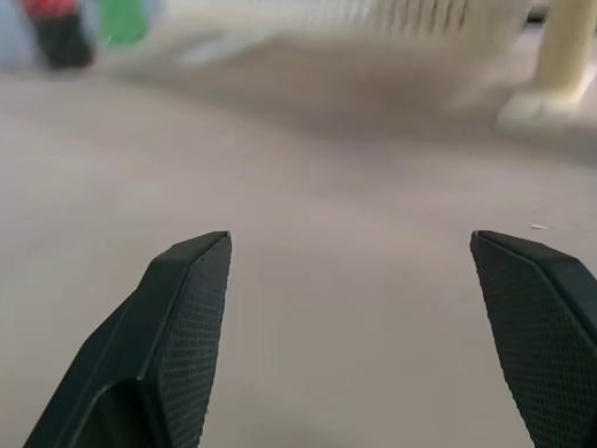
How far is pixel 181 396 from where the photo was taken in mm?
68

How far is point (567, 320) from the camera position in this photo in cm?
6.5

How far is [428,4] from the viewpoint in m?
0.291

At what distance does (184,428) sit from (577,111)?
0.321 metres

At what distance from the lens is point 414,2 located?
29.6 cm

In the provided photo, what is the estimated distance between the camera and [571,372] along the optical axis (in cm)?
6.5

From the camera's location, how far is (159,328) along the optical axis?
0.212 ft

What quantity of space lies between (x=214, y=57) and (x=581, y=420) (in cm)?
44.9

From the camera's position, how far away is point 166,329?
65 millimetres

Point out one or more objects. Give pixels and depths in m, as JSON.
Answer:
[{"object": "basket", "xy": [402, 4], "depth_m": 0.300}]

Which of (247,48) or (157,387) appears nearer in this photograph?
(157,387)

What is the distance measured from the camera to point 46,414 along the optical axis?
5.7 centimetres

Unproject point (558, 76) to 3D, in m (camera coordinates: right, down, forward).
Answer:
(0.184, -0.105, 0.312)

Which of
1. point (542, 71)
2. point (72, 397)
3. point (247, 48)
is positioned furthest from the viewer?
point (247, 48)

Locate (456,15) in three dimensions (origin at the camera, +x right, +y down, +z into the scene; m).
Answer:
(0.103, -0.136, 0.289)
